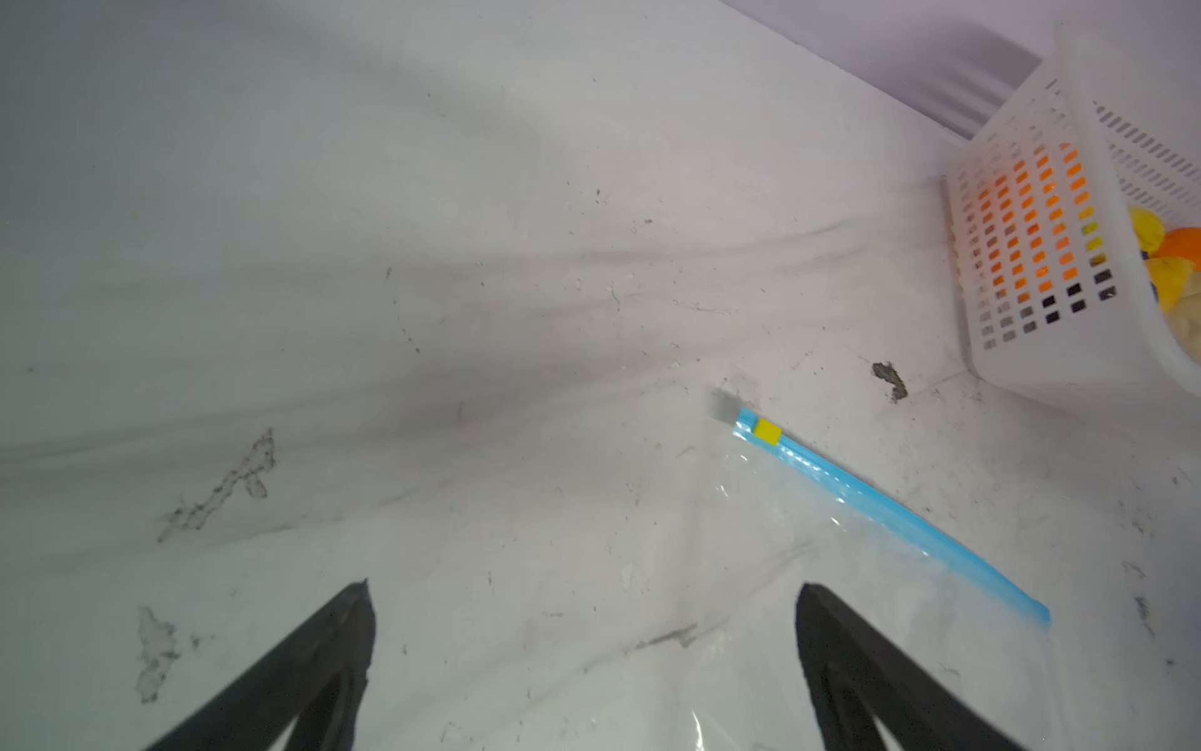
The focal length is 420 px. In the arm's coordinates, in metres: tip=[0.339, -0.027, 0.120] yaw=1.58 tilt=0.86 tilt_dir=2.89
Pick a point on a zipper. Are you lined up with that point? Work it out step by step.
Zipper: at (890, 514)
Going straight down, the gripper lands at: (517, 578)
Offset right in the picture ≈ 0.221 m
Offset up in the picture ≈ 0.027 m
Picture right, in the arm's axes = (cos(yaw), sin(yaw)) = (cos(1.58), sin(1.58)) = (-0.009, 1.000)
Picture up, in the arm's axes = (-sin(yaw), cos(yaw)) = (-1.000, -0.009)
Move = offset right × picture right + offset up × picture up = 0.221 × (-0.009, 1.000) + 0.027 × (-1.000, -0.009) = (-0.029, 0.221) m
Goal = tip + move = (0.339, -0.027) + (-0.029, 0.221) = (0.310, 0.194) m
Length of the move = √((-0.029)² + 0.221²) = 0.223 m
Lined up (within 0.02 m)? 0.223 ≥ 0.02, so no
